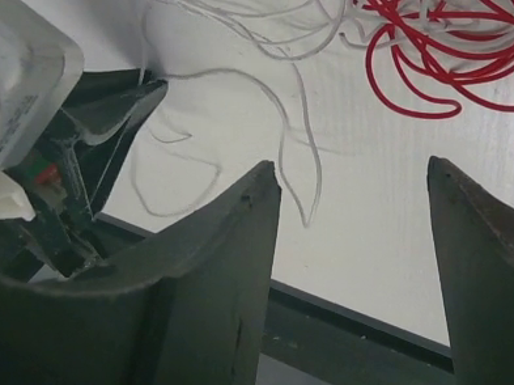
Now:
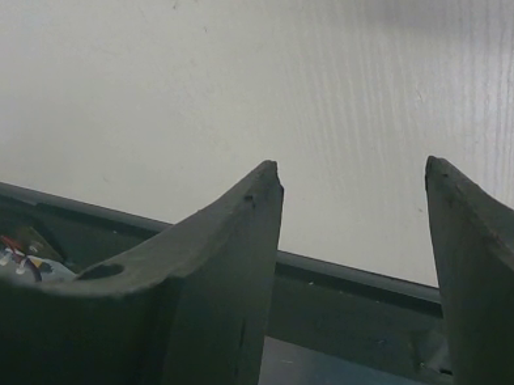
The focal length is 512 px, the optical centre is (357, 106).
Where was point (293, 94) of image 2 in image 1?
[401, 192]
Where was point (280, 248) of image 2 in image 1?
[343, 305]
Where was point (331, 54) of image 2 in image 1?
hidden
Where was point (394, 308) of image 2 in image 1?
[446, 375]
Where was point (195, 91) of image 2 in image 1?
[299, 170]
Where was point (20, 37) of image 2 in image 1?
hidden
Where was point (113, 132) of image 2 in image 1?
[201, 184]
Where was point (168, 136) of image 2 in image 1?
hidden
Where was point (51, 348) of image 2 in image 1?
on the gripper
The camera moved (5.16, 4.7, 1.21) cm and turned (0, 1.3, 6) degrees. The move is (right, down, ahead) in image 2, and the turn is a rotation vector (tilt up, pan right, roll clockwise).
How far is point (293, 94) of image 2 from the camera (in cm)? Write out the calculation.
In image 1: (401, 192)
Lens distortion: small
With the camera's turn undone = (401, 192) rotated by (0, -1.3, -6) degrees = (398, 187)
Shift in x = 398 - 293 = 105 px
Pixels from centre = 398 - 357 = 41 px
Depth = (focal length * move right - pixels from centre * move ahead) / shift = (512 * 5.16 - 41 * 1.21) / 105 = (2641.92 - 49.61) / 105 = 2592.31 / 105 = 24.7 cm
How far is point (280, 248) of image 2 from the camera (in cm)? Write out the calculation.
In image 1: (343, 305)
Lens distortion: small
With the camera's turn undone = (343, 305) rotated by (0, -1.3, -6) degrees = (352, 306)
Shift in x = 352 - 280 = 72 px
Pixels from centre = 352 - 357 = -5 px
Depth = (focal length * move right - pixels from centre * move ahead) / shift = (512 * 5.16 - (-5) * 1.21) / 72 = (2641.92 - (-6.05)) / 72 = 2647.97 / 72 = 36.8 cm
